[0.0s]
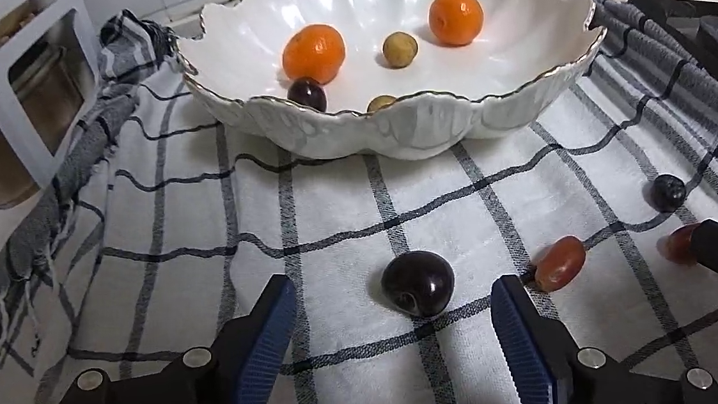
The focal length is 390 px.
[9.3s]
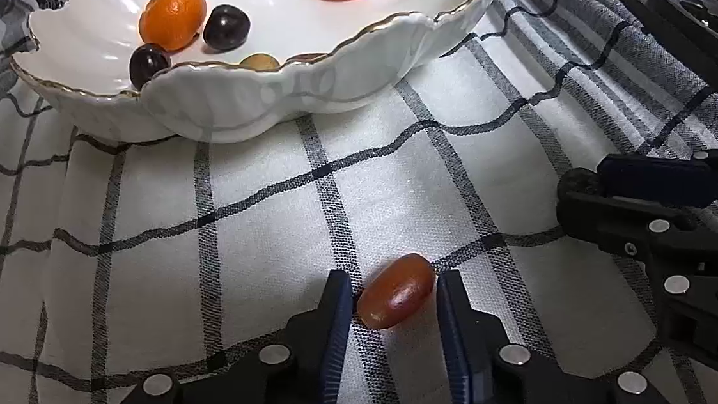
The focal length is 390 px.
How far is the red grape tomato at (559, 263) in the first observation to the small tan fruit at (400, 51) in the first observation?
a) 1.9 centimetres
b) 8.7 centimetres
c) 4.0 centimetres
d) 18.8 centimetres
d
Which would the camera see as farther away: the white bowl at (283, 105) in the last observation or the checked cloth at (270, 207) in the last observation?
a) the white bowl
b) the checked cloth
b
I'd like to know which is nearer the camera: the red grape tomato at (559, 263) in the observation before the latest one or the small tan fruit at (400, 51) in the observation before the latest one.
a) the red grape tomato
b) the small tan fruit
a
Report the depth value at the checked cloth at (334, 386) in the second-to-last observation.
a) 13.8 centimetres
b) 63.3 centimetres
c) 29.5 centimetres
a
